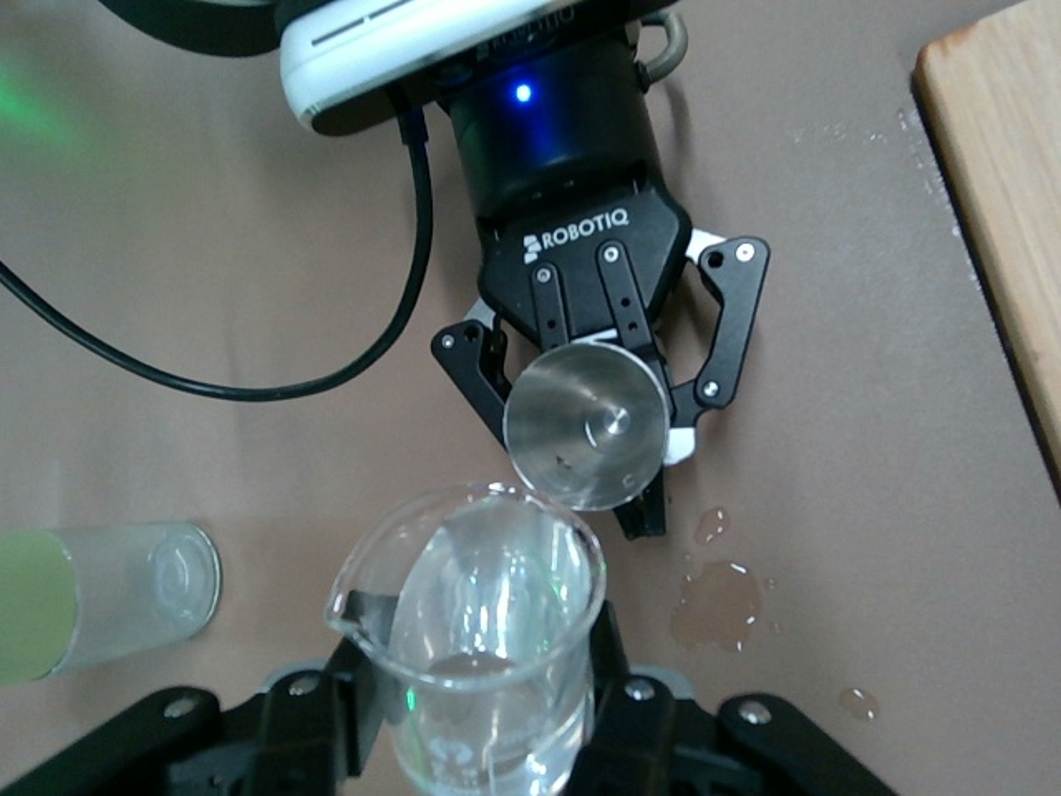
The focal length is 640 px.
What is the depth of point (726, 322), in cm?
20.3
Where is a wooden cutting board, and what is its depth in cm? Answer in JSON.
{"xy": [985, 78], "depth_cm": 23.6}
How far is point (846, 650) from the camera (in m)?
0.25
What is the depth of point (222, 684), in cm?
37.1
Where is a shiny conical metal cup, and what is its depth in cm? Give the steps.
Location: (587, 413)
Edges: (586, 342), (586, 509)
Apparent size = 509 − 342 = 167 px
Actual size ≈ 4.8 cm
Distance from the camera = focal length × actual size ÷ apparent size = 640 × 4.8 ÷ 167 = 18.4 cm
